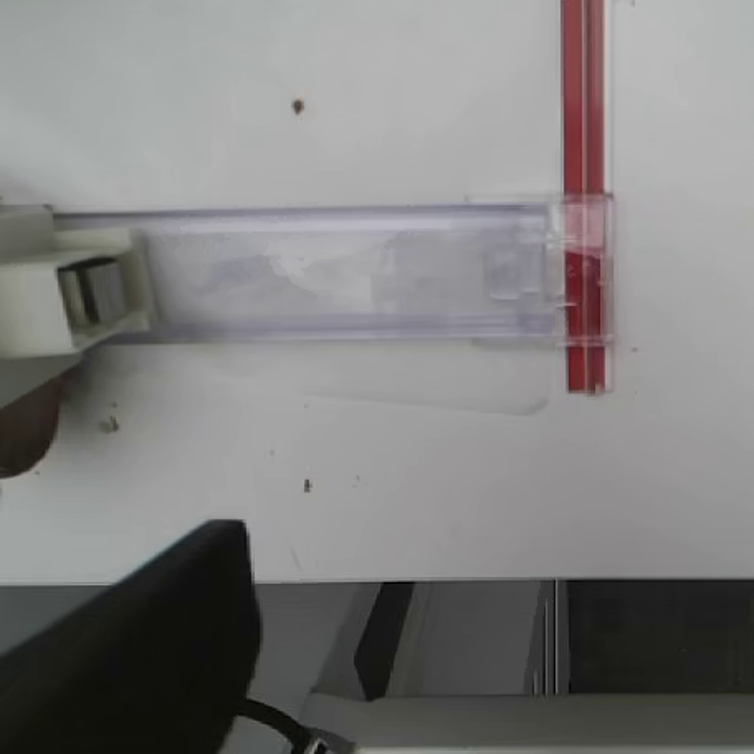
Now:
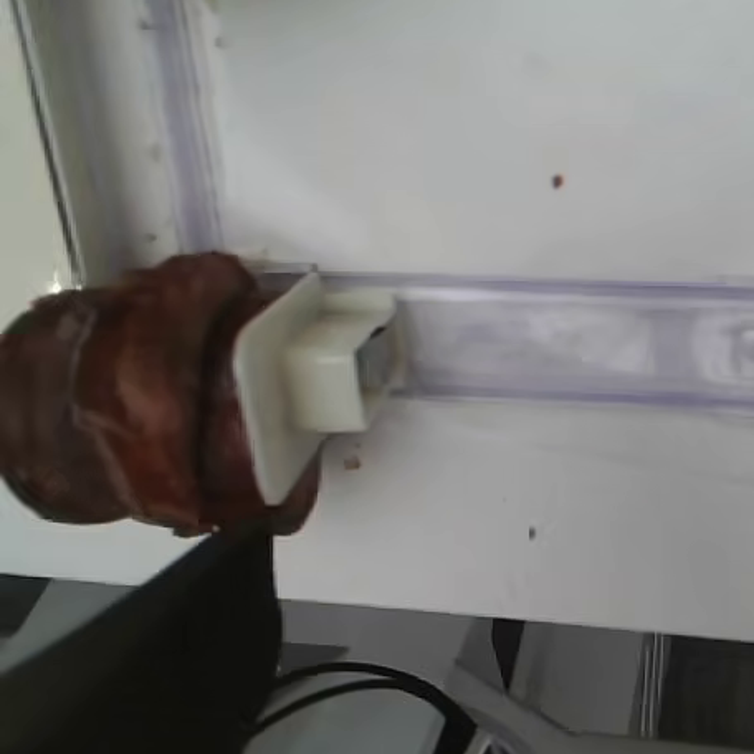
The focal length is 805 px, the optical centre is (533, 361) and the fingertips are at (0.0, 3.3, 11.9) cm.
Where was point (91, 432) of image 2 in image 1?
out of view
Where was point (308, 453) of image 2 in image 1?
[27, 387]
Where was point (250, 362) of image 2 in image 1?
out of view
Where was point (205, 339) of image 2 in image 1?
out of view
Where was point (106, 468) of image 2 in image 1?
out of view
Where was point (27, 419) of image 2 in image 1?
out of view
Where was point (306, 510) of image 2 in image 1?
[31, 455]
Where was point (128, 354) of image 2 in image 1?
out of view
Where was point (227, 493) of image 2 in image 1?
out of view
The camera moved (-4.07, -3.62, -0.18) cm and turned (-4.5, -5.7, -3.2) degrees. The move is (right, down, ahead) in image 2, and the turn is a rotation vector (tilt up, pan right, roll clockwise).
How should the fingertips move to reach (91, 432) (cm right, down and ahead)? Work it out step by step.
Same point in image 1: out of view, so can't triangulate
Estimated depth ≈ 16.0 cm
Right of the camera = (x − centre x) × depth / focal length = (91 − 533) × 16.0 / 805 = -8.8 cm
Down from the camera = (y − centre y) × depth / focal length = (432 − 361) × 16.0 / 805 = 1.4 cm
From the fingertips = (right, down, depth) − fingertips = (-8.8, 1.4, 16.0) − (0.0, 3.3, 11.9) = (-8.8, -1.9, 4.1) cm
Between the fingers? no
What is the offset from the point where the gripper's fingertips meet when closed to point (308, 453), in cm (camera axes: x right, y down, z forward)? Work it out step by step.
Same point in image 1: (27, 387)
Lens distortion: small
With the camera's turn undone = (27, 387) rotated by (4.5, 5.7, 3.2) degrees = (133, 299)
Disparity in x = 133 − 308 = -175 px
Pixels from centre = 133 − 533 = -400 px
Depth = (focal length × move right − pixels from centre × move ahead) / disparity = (805 × (-4.07) − (-400) × (-0.18)) / (-175) = (-3276.35 − 72) / (-175) = -3348.35 / (-175) = 19.1 cm
Right of the camera = (x − centre x) × depth / focal length = (308 − 533) × 19.1 / 805 = -5.3 cm
Down from the camera = (y − centre y) × depth / focal length = (453 − 361) × 19.1 / 805 = 2.2 cm
From the fingertips = (right, down, depth) − fingertips = (-5.3, 2.2, 19.1) − (0.0, 3.3, 11.9) = (-5.3, -1.1, 7.2) cm
Between the fingers? no
